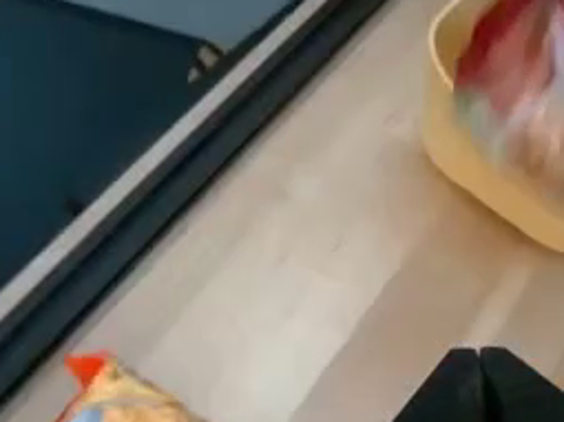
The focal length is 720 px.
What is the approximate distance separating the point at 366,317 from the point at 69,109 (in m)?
1.063

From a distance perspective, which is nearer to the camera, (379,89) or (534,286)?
(534,286)

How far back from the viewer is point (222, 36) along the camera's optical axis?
1602 mm

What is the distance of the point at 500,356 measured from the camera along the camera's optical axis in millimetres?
99

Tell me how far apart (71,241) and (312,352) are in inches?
4.77

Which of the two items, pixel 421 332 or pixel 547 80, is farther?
pixel 421 332

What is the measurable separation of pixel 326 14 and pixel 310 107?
0.196 feet

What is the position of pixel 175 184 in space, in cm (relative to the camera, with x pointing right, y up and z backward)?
(-5.0, 1.3, -36.5)

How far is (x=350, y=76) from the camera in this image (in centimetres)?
41.7

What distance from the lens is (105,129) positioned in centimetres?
129.1

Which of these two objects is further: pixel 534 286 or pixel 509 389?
pixel 534 286

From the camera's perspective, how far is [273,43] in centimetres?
41.0

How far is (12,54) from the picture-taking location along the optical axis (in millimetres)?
1370

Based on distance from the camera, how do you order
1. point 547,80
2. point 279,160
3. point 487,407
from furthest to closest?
point 279,160 > point 547,80 > point 487,407

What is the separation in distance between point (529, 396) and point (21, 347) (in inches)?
11.05

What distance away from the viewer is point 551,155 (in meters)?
0.228

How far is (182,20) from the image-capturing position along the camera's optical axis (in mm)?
1617

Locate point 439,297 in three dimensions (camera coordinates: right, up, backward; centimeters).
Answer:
(8.0, -4.4, -35.6)

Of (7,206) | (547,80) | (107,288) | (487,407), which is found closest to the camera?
(487,407)

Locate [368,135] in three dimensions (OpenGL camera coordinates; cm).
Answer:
(4.9, 4.2, -39.9)

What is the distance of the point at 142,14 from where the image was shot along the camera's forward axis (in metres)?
1.617

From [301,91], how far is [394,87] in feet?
0.178

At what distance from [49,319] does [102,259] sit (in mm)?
35
